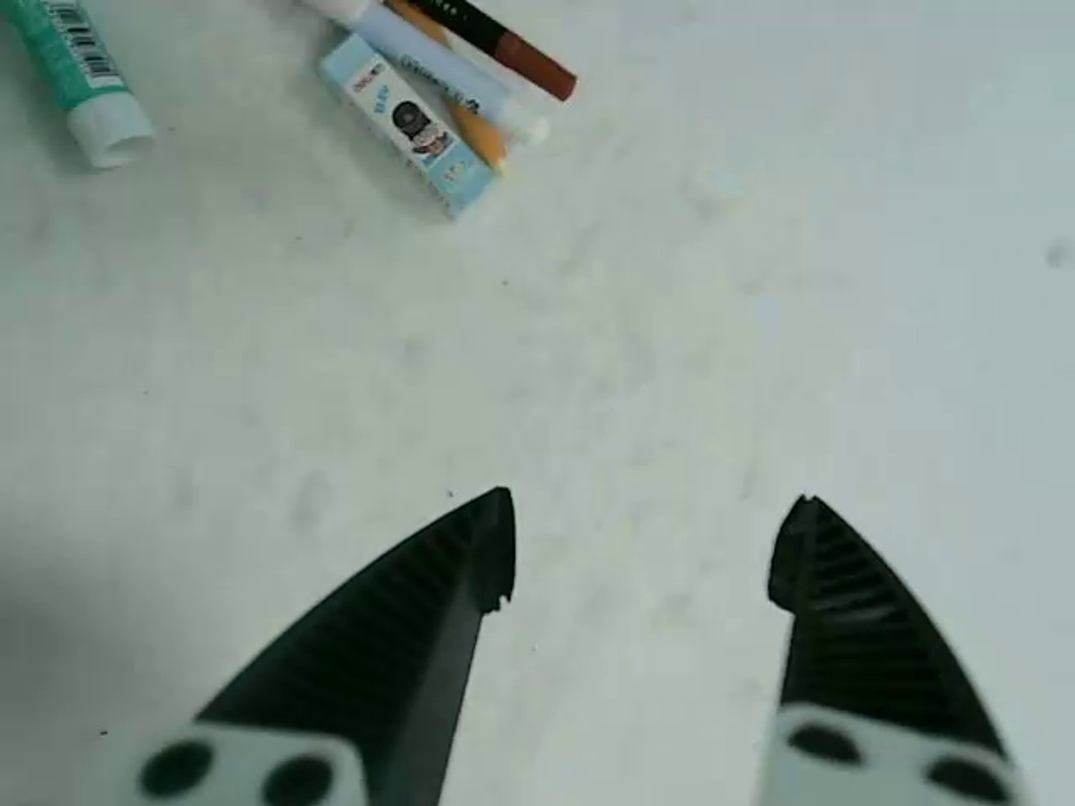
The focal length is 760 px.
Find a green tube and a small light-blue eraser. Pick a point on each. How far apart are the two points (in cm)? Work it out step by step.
Green tube: at (76, 76), depth ≈ 21.2 cm
Small light-blue eraser: at (407, 123), depth ≈ 24.4 cm
Offset in the image plane ≈ 8.7 cm
Depth offset = 24.4 - 21.2 = 3.2 cm
Total distance = √(offset in the image plane² + depth offset²) = √(8.7² + 3.2²) = 9.3 cm
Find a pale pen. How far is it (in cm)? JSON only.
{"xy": [440, 71], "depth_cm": 25.3}
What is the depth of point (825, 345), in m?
0.306
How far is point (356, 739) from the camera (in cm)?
8.3
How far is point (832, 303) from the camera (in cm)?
30.5
